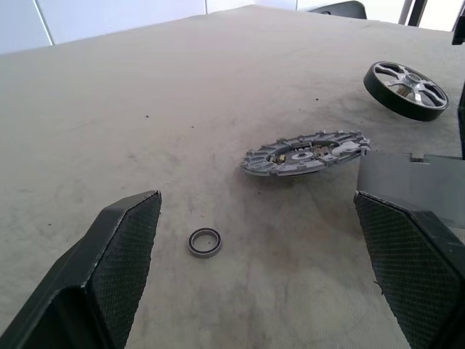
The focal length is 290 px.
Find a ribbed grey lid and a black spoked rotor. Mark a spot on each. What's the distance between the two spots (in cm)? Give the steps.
Ribbed grey lid: at (304, 153), depth ~ 20.8 cm
Black spoked rotor: at (405, 89), depth ~ 26.8 cm
Gap in the image plane ~ 13.0 cm
Depth gap = 26.8 - 20.8 = 6.0 cm
Distance = sqrt(gap in the image plane**2 + depth gap**2) = sqrt(13.0**2 + 6.0**2) = 14.3 cm
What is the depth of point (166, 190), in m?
0.207
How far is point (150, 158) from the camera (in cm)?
23.9
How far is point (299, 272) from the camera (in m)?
0.150
